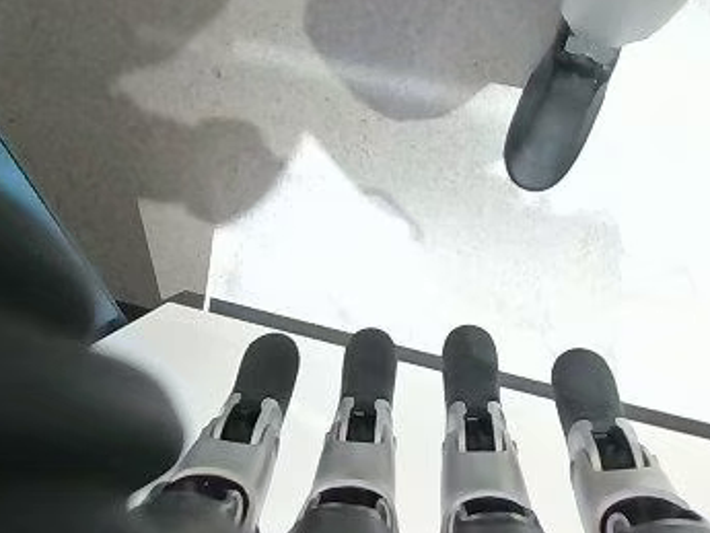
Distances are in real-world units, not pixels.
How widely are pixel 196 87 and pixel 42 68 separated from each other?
0.162 metres

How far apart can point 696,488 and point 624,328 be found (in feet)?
0.611

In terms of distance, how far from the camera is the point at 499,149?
0.579 m

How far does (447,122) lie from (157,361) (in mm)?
331

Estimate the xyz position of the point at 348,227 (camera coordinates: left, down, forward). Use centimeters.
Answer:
(0.5, -3.7, 62.0)

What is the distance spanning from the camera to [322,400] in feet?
1.520

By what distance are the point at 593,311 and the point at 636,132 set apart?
0.163 m

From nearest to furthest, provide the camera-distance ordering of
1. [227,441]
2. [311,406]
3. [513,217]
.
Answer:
[227,441] < [311,406] < [513,217]

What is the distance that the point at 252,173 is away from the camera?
62.9cm

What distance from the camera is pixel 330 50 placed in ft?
1.943

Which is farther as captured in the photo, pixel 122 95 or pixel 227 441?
pixel 122 95

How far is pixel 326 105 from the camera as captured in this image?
602 millimetres

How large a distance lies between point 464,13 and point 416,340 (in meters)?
0.298

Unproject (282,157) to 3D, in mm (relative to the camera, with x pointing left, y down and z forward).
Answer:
(69, -103, 620)

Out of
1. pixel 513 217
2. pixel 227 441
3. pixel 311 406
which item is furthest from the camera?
pixel 513 217

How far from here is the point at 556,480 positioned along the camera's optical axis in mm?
410

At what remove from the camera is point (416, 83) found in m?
0.583

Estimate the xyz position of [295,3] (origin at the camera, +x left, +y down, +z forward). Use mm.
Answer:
(52, -230, 590)

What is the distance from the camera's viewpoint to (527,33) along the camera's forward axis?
0.556 meters

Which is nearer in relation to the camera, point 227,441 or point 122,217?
point 227,441

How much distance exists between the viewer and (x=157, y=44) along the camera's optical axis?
2.044 feet

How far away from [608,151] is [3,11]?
0.590 meters
